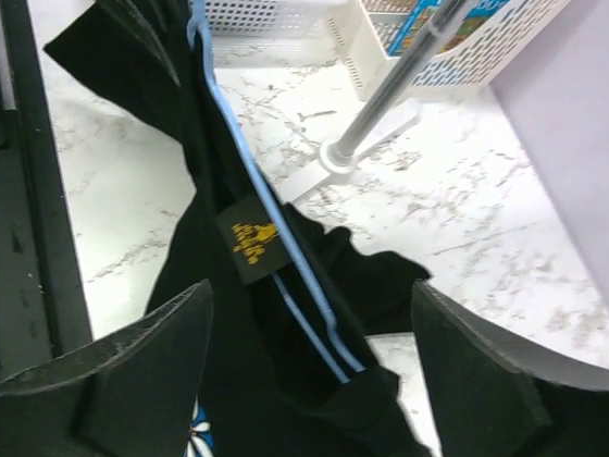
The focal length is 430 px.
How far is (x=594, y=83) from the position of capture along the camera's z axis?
0.615m

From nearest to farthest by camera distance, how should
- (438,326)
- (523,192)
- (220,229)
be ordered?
(438,326) → (220,229) → (523,192)

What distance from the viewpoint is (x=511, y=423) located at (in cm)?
7.4

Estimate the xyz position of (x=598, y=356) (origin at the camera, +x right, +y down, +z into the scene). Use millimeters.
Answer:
(436, 189, 607)

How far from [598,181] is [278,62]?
20.43 inches

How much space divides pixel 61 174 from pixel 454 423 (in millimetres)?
499

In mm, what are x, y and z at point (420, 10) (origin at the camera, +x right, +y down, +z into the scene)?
(160, -301, 584)

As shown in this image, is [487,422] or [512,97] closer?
[487,422]

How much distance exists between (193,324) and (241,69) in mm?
551

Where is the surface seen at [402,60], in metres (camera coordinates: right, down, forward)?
(0.094, -0.159, 0.402)

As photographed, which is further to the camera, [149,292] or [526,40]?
[526,40]

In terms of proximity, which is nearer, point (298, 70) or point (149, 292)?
point (149, 292)

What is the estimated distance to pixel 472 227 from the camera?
0.628 metres

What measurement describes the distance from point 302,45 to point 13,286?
50.7 cm

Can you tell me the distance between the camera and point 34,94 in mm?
509

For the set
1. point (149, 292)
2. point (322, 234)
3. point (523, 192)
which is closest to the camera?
point (149, 292)

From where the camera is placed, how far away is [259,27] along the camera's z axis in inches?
24.61

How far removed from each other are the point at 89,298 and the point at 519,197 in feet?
2.079

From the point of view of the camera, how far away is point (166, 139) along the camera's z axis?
533mm

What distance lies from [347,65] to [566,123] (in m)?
0.361

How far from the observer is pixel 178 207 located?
50.4 centimetres

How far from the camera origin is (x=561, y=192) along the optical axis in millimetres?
691

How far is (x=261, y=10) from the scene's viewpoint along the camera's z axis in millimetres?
579
